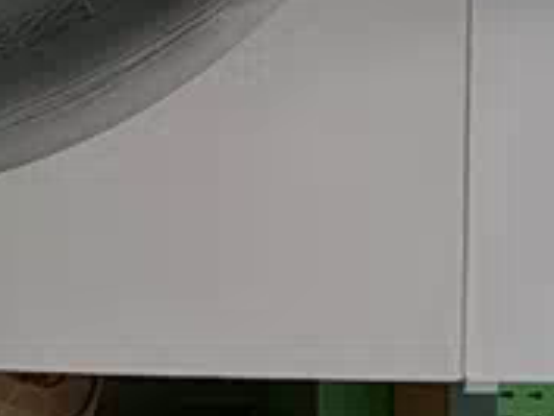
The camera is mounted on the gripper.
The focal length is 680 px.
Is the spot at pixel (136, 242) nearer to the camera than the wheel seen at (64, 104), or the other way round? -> The wheel seen at (64, 104) is nearer.
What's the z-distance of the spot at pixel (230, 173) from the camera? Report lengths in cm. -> Roughly 41.8 cm.
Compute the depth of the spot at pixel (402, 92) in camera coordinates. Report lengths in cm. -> 42.1 cm from the camera.
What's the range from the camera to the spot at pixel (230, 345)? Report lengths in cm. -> Maybe 43.1 cm.
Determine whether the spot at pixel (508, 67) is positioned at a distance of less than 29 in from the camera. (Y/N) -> Y
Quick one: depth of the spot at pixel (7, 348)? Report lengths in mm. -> The spot at pixel (7, 348) sits about 418 mm away.
